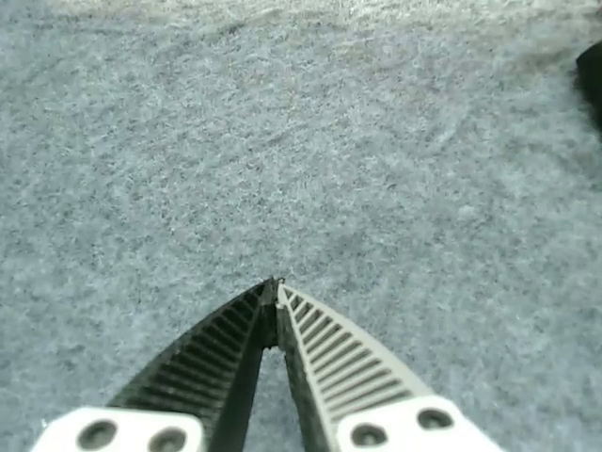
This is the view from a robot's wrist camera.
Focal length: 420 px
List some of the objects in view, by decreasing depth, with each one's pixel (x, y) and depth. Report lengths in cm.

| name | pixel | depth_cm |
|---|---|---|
| black object | [589, 64] | 13.4 |
| black object | [210, 374] | 9.0 |

